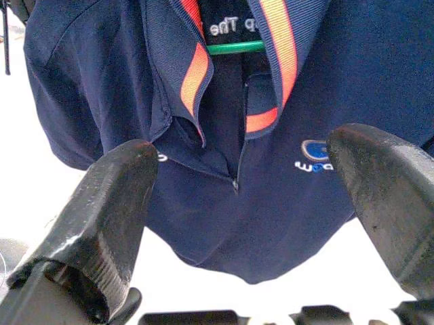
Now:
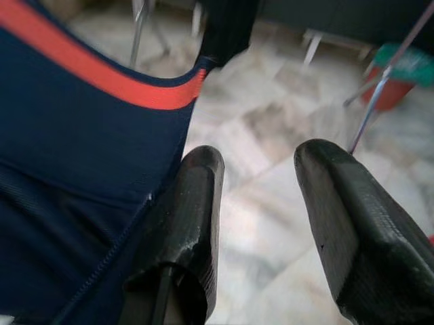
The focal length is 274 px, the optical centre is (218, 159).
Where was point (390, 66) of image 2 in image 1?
out of view
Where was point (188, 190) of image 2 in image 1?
on the gripper
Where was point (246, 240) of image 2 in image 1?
[346, 265]
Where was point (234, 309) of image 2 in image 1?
out of view
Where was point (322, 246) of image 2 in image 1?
on the gripper
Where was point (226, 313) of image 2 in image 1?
out of view
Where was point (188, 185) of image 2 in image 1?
on the gripper
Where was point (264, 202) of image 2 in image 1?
hidden
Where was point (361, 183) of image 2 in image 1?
on the gripper
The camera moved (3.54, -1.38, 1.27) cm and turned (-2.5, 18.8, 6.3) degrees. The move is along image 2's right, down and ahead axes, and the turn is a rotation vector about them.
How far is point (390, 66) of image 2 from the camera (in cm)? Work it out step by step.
Match in image 1: out of view, so can't triangulate
Depth by eye ≈ 100.9 cm
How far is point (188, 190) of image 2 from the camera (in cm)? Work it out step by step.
Match in image 1: it moves with the camera, so can't triangulate
Depth by eye ≈ 6.6 cm
